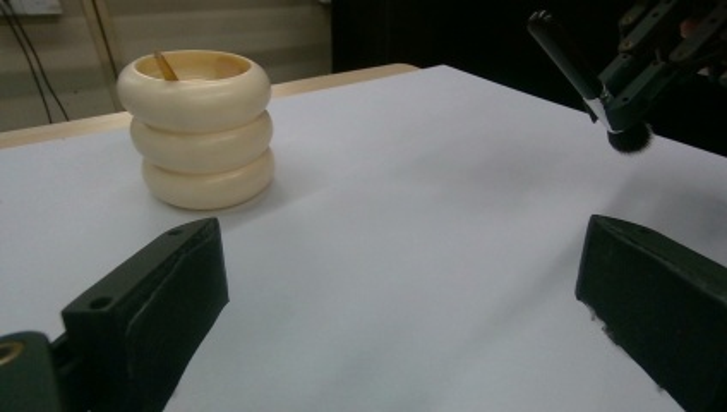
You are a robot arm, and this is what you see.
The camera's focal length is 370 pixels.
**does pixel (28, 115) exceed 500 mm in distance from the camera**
Yes

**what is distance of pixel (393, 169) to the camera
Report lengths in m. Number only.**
0.370

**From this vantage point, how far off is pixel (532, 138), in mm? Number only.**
464

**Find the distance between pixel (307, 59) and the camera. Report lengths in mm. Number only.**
1879

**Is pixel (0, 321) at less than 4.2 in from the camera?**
No

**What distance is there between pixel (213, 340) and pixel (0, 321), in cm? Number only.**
11.4

